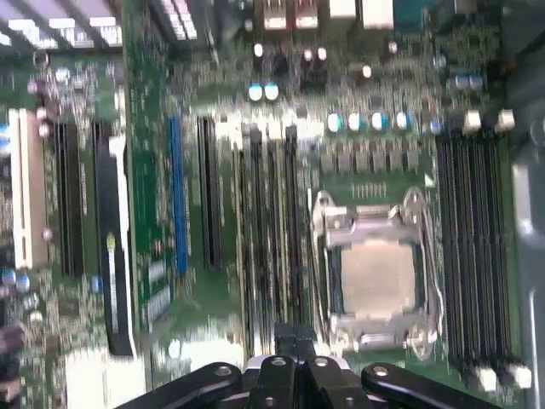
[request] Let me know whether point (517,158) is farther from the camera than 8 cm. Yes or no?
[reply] yes
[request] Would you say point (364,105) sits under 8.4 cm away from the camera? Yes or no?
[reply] no
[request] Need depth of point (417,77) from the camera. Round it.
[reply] 21 cm
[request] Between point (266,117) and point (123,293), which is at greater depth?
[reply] point (266,117)
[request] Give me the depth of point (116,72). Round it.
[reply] 20 cm
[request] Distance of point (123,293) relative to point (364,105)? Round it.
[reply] 17 cm
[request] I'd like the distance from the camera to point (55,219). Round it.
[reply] 19 cm
